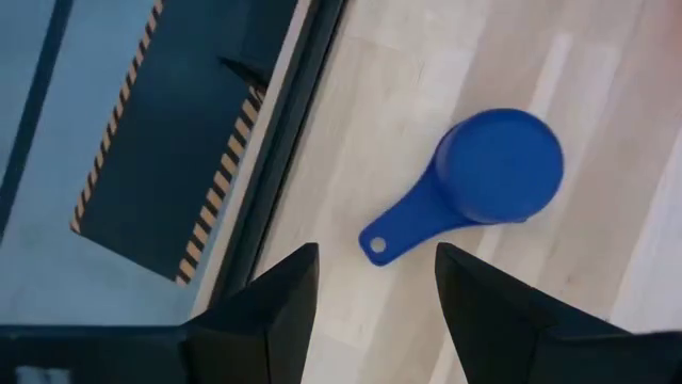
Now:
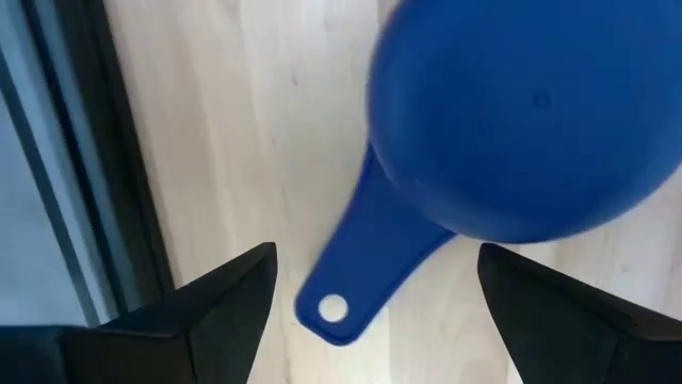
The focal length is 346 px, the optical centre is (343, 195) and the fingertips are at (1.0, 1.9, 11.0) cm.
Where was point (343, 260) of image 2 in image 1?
[392, 221]
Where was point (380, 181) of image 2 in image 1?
[430, 185]
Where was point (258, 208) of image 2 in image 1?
[354, 178]
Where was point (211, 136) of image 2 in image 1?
[347, 138]
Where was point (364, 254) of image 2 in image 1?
[404, 222]
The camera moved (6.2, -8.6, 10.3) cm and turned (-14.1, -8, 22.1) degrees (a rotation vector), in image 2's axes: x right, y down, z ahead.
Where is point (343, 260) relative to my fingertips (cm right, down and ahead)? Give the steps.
In image 1: (392, 221)
Lens distortion: small
With the camera's turn undone = (392, 221) rotated by (14.1, 8, -22.1) degrees = (433, 105)
Parallax in y = 105 - 260 = -155 px
Pixels from centre = 105 - 195 = -90 px
Depth = (focal length * move down - pixels from centre * move ahead) / parallax = (346 * (-8.6) - (-90) * 10.3) / (-155) = (-2975.6 - (-927)) / (-155) = -2048.6 / (-155) = 13.2 cm
Right of the camera = (x - centre x) * depth / focal length = (343 - 343) * 13.2 / 346 = 0.0 cm
Down from the camera = (y - centre y) * depth / focal length = (260 - 195) * 13.2 / 346 = 2.5 cm
From the fingertips = (right, down, depth) - fingertips = (0.0, 2.5, 13.2) - (1.0, 1.9, 11.0) = (-1.0, 0.6, 2.2) cm
Between the fingers? no
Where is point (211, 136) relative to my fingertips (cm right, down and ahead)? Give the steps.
In image 1: (347, 138)
Lens distortion: small
With the camera's turn undone = (347, 138) rotated by (14.1, 8, -22.1) degrees = (356, 40)
Parallax in x = 356 - 211 = 145 px
Pixels from centre = 356 - 343 = 13 px
Depth = (focal length * move right - pixels from centre * move ahead) / parallax = (346 * 6.2 - 13 * 10.3) / 145 = (2145.2 - 133.9) / 145 = 2011.3 / 145 = 13.9 cm
Right of the camera = (x - centre x) * depth / focal length = (211 - 343) * 13.9 / 346 = -5.3 cm
Down from the camera = (y - centre y) * depth / focal length = (136 - 195) * 13.9 / 346 = -2.4 cm
From the fingertips = (right, down, depth) - fingertips = (-5.3, -2.4, 13.9) - (1.0, 1.9, 11.0) = (-6.3, -4.3, 2.9) cm
Between the fingers? no
